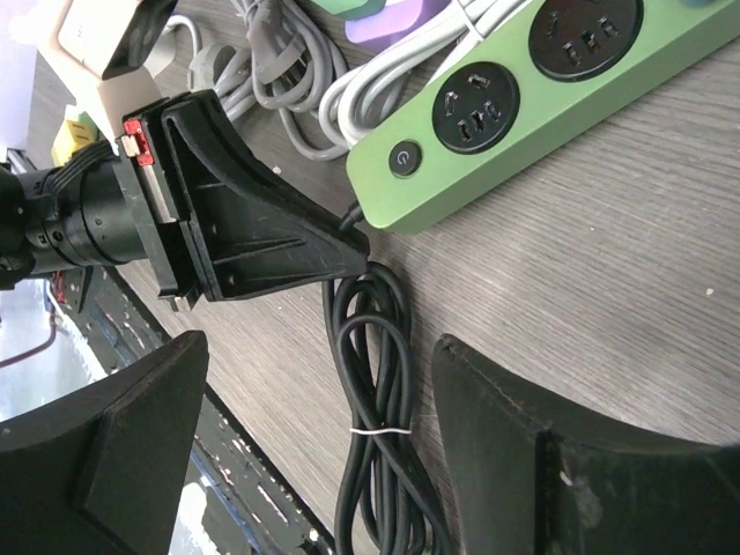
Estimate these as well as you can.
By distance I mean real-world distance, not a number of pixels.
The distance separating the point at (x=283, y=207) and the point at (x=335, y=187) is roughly 7.5 centimetres.
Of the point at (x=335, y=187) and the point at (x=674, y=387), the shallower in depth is the point at (x=674, y=387).
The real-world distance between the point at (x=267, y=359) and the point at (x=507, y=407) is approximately 29.1 centimetres.
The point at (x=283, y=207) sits 24.5 centimetres from the camera.
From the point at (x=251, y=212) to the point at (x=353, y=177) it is 5.4 centimetres.
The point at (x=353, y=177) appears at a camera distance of 23.8 centimetres.
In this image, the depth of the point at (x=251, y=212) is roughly 24.7 centimetres.
